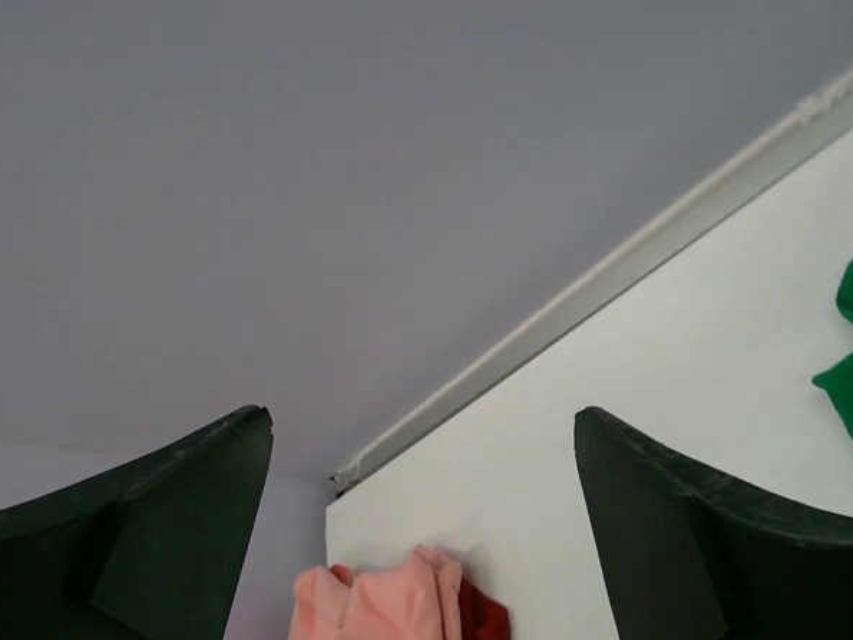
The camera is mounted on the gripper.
The fingertips would come level with the dark red cloth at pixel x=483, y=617 after a forward move of 23 millimeters.
The horizontal offset in the image from the tool tip to the dark red cloth is 36 millimeters right.
